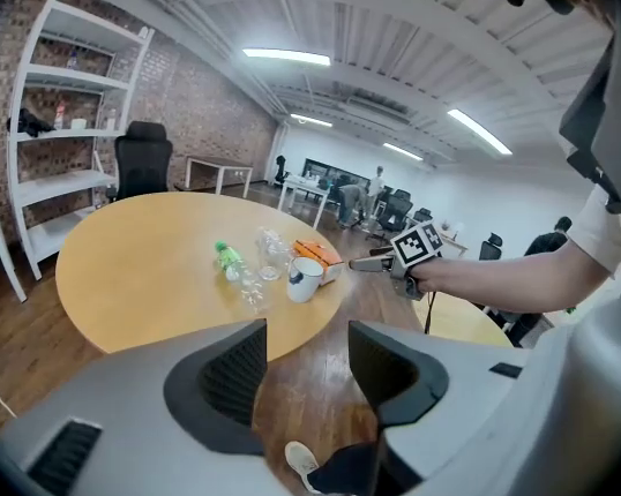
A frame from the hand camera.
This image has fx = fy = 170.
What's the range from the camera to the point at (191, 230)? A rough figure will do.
The camera is 0.5 meters from the point at (191, 230).
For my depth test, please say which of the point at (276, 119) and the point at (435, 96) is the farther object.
The point at (276, 119) is deeper.
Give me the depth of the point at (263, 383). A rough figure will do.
0.8 meters, roughly.
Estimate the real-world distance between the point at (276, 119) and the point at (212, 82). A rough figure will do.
Looks like 3.4 meters.
